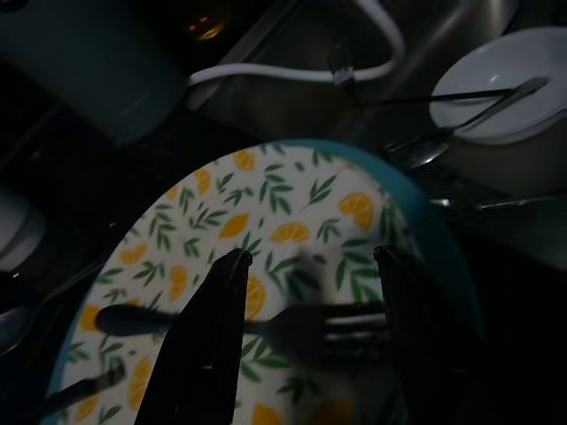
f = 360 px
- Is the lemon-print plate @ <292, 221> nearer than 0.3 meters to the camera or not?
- yes
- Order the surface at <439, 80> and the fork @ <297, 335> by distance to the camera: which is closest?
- The fork @ <297, 335> is nearer.
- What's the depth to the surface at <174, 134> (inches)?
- About 13.5 inches from the camera.
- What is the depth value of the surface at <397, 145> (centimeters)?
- Estimated at 47.0 centimeters.
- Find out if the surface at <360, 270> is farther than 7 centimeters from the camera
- yes
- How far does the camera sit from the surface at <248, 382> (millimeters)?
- Somewhere near 141 millimeters.
